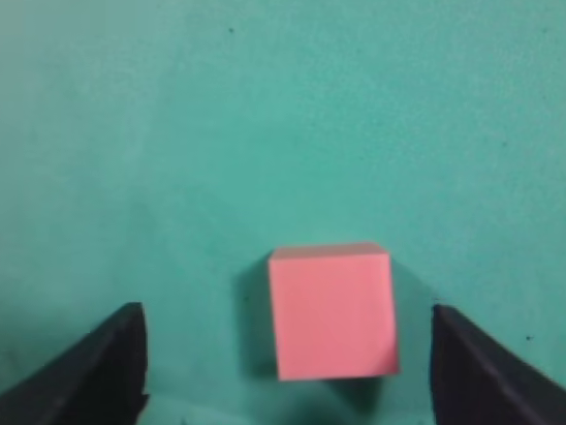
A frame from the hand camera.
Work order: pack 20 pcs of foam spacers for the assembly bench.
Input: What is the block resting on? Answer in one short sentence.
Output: The block is resting on a flat green surface.
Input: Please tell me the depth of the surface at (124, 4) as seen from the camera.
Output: 17.1cm
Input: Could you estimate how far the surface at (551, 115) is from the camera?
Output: 16.3cm
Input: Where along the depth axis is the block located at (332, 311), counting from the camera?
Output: 13.9cm
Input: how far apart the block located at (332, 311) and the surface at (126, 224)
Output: 8.1cm
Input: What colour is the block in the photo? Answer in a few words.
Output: Pinkish red
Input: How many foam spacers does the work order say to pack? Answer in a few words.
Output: 20 pcs
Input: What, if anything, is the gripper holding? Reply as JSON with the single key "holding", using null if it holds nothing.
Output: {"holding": null}
